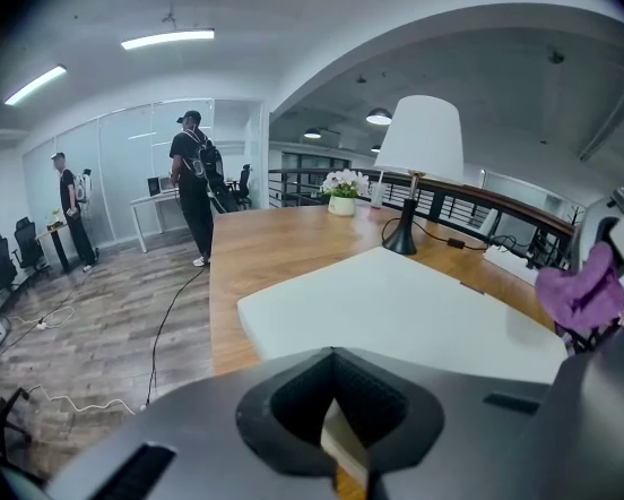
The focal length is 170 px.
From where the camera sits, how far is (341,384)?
0.081 m

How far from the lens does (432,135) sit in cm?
24.7

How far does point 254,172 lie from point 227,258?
3931 millimetres

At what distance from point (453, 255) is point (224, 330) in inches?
21.72

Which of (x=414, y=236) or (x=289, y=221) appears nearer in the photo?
(x=414, y=236)

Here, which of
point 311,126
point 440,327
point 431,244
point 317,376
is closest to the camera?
point 317,376

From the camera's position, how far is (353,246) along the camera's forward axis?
41.5 centimetres

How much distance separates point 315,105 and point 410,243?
4.909 meters

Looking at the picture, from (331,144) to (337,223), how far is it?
17.692ft

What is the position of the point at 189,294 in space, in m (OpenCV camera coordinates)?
(-1.060, 0.365, 1.293)

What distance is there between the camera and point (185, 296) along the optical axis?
1.260 metres

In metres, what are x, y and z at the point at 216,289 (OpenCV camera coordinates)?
(-0.152, 0.060, 0.252)

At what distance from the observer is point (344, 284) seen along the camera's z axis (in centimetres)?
16.9

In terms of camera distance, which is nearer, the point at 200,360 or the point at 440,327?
the point at 440,327

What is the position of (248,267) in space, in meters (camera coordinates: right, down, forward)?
(-0.120, 0.032, 0.312)

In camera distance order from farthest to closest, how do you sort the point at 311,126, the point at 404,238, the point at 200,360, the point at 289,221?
1. the point at 311,126
2. the point at 200,360
3. the point at 289,221
4. the point at 404,238

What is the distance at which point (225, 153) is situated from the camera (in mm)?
3904

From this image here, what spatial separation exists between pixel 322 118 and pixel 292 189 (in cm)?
257.6

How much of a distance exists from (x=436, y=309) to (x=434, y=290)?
32mm

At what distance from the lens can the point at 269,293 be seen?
0.161 meters

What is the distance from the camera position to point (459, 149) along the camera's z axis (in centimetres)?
24.5

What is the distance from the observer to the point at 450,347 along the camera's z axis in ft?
0.336

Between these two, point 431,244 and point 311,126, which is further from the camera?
point 311,126
